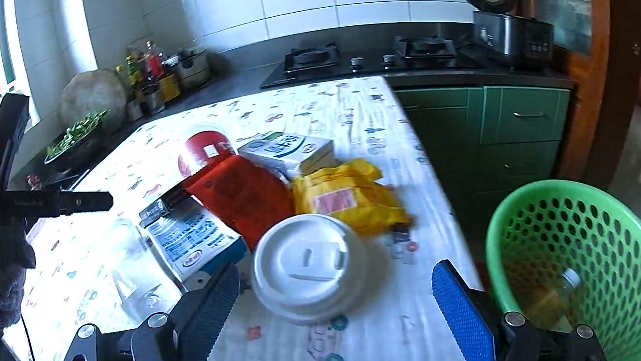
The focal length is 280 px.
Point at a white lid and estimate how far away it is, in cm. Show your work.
Location: (309, 266)
Edges: (251, 269), (368, 269)
Size in pixels = 368 − 251 = 117 px
Actual size ≈ 9.0 cm
Depth = focal length × actual size / size in pixels = 280 × 9.0 / 117 = 21.5 cm
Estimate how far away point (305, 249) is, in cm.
20.8
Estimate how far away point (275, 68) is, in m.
1.020
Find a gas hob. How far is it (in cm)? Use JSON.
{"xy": [370, 59], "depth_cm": 94.1}
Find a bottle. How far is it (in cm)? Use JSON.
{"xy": [556, 293], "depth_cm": 27.1}
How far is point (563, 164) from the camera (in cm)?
83.8
